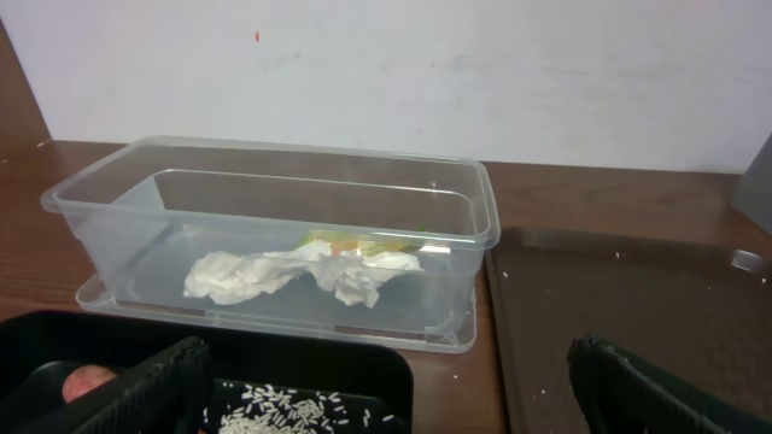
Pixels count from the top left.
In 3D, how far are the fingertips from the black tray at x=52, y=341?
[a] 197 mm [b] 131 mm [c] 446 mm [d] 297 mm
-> d
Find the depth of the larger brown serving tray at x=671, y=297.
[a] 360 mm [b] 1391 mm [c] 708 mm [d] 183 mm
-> a
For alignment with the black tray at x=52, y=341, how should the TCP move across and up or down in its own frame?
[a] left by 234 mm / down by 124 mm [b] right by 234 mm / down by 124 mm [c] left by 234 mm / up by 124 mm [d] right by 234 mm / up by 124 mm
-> a
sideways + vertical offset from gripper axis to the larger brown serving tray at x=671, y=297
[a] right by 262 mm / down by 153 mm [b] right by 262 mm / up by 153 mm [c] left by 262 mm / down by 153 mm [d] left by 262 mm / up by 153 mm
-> a
